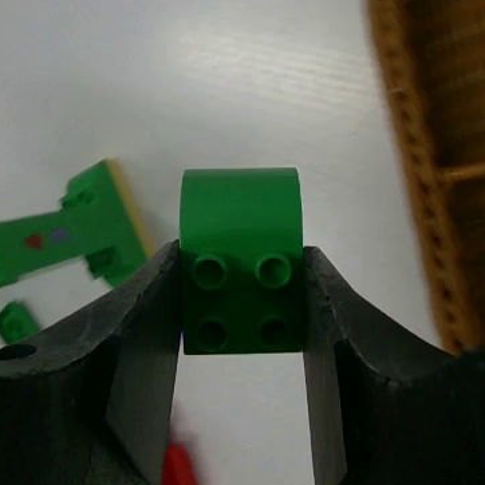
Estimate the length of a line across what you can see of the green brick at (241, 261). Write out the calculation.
Physical size ≈ 5.0 cm
Endpoints: (239, 169), (244, 353)
Apparent size = sqrt((244 - 239)^2 + (353 - 169)^2) = 184 px
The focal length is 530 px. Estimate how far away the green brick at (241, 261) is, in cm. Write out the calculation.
Distance from the camera = focal length * physical size / apparent size = 530 * 5.0 / 184 = 14.4 cm
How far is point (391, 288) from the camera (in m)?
0.333
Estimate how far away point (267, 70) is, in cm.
34.6
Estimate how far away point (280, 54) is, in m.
0.342
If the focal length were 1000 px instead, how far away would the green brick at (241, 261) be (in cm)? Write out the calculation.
Distance from the camera = focal length * physical size / apparent size = 1000 * 5.0 / 184 = 27.2 cm
